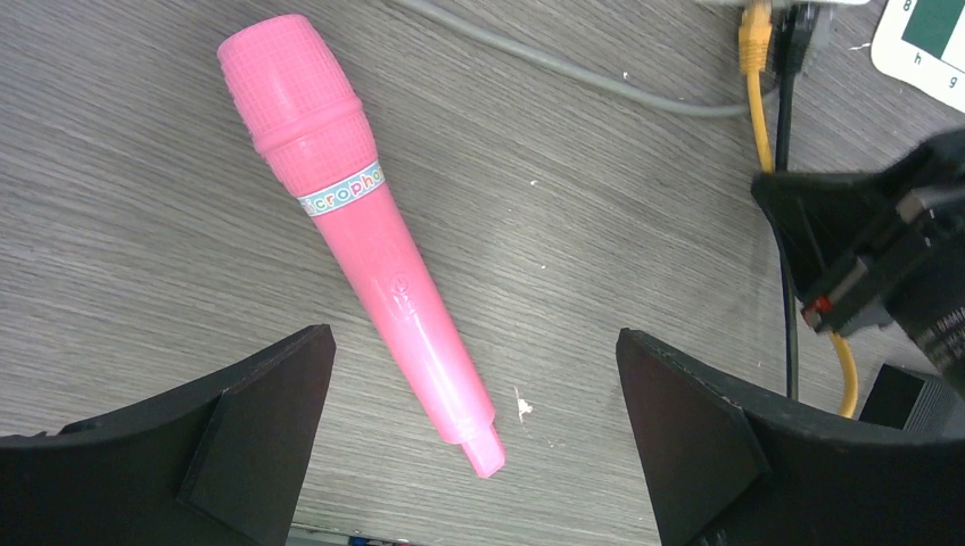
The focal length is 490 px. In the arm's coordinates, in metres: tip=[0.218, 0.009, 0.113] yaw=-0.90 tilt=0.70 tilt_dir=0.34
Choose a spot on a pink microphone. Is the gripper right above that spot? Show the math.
Pink microphone: pixel (376, 273)
Going straight down, the gripper lands at: (428, 278)
Offset right in the image ≈ -0.023 m
Offset up in the image ≈ 0.006 m
Image right, in the arm's axes = (cos(yaw), sin(yaw)) = (cos(-0.90), sin(-0.90)) = (0.622, -0.783)
Image up, in the arm's axes = (-sin(yaw), cos(yaw)) = (0.783, 0.622)
Move = offset right · image right + offset up · image up = -0.023 · (0.622, -0.783) + 0.006 · (0.783, 0.622) = (-0.010, 0.022) m
Goal = tip + move = (0.218, 0.009) + (-0.010, 0.022) = (0.208, 0.031) m
Distance to move = √((-0.010)² + 0.022²) = 0.024 m
Lined up (within 0.02 m)? 0.024 ≥ 0.02, so no
